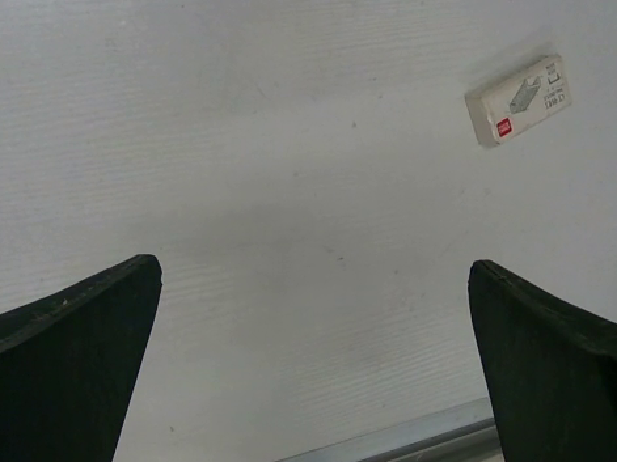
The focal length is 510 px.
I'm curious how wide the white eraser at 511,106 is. 29 mm
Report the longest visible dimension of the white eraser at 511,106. 57 mm
